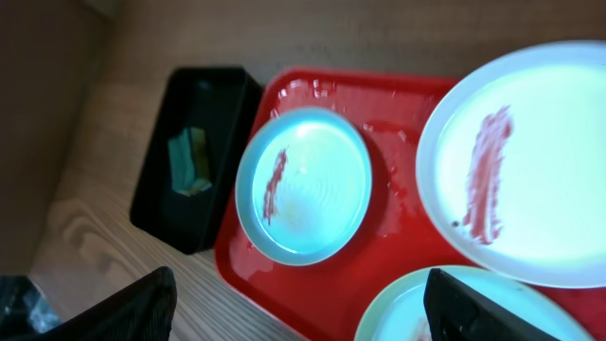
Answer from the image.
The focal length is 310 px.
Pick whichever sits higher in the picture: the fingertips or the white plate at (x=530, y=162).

the white plate at (x=530, y=162)

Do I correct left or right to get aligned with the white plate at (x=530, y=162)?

right

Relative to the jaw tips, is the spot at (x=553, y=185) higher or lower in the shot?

higher

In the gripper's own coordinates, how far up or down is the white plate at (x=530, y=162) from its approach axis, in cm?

2.9 down

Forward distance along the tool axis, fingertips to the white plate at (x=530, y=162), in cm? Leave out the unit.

16.3

